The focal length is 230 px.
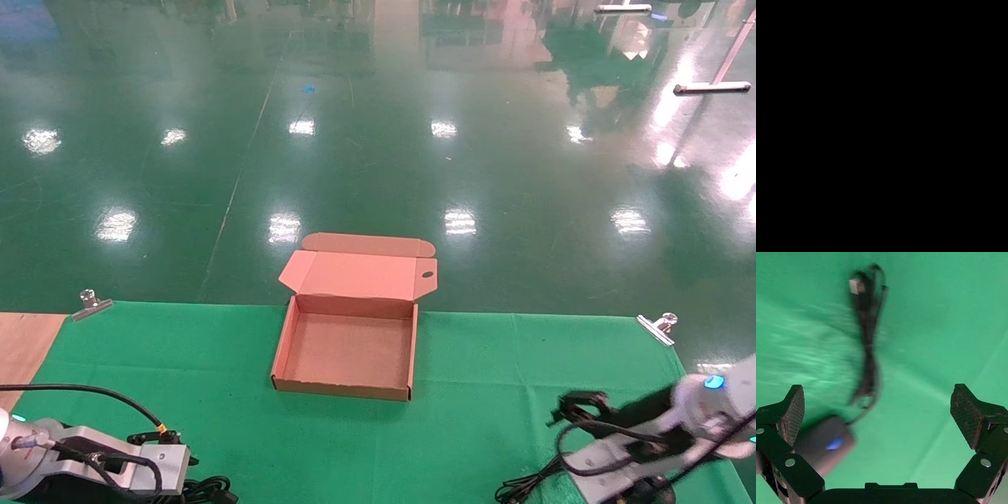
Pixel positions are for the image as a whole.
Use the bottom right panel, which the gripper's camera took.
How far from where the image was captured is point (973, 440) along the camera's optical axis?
12.3 centimetres

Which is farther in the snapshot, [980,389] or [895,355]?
[980,389]

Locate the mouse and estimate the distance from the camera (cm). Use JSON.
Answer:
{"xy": [823, 449], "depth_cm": 24.4}

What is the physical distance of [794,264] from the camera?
8.06 inches

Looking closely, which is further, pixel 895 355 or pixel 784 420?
pixel 895 355

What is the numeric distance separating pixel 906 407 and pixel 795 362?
139 millimetres

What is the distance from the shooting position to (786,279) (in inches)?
8.11

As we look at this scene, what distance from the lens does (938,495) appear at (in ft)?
0.224

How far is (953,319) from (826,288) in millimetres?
146

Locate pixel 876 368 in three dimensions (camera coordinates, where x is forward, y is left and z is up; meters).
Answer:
(0.255, 0.007, 0.010)

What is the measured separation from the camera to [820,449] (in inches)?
9.58

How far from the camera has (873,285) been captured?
8.98 inches

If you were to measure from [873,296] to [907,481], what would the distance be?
0.242m

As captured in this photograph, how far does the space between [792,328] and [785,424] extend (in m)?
0.136

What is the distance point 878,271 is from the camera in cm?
23.0

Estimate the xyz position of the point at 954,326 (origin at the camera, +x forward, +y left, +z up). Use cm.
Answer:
(27.7, -8.4, 5.9)

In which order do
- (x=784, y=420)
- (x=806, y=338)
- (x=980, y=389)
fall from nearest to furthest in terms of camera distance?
(x=784, y=420) → (x=806, y=338) → (x=980, y=389)

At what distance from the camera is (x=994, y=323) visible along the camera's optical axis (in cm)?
29.3
